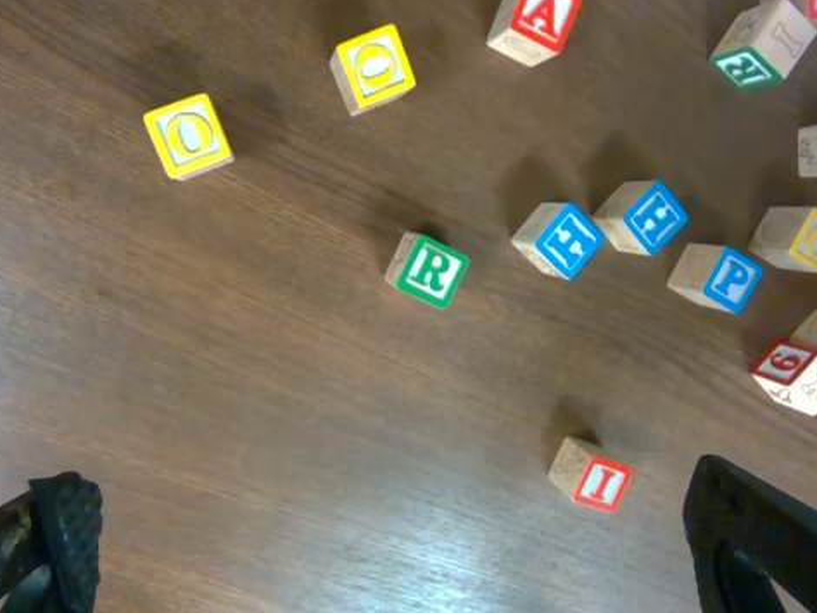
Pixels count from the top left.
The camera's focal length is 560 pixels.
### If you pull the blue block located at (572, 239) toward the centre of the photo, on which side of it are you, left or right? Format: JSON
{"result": "left"}

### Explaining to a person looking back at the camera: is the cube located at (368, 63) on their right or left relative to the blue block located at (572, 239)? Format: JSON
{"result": "right"}

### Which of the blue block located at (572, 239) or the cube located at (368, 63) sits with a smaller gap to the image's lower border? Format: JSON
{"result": "the blue block"}

